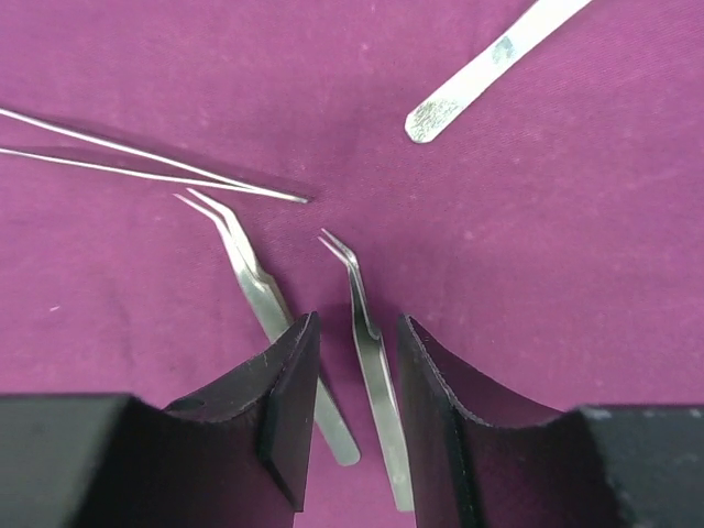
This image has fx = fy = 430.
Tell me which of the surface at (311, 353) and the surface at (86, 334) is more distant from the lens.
the surface at (86, 334)
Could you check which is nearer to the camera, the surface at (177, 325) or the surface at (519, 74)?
the surface at (519, 74)
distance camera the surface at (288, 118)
approx. 13.6 cm
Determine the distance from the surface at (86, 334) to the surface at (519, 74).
approx. 17.4 cm
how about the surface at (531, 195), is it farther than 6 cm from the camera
yes
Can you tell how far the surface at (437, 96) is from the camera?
approx. 13.3 cm
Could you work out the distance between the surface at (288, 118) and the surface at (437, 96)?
approx. 4.7 cm
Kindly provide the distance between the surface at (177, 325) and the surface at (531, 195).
approx. 13.1 cm
